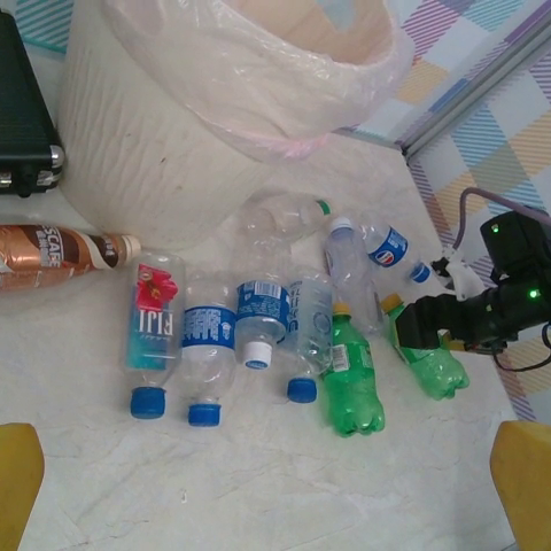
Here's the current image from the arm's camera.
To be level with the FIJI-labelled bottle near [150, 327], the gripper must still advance twenty-nine centimetres.
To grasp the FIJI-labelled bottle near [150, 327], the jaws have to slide left.
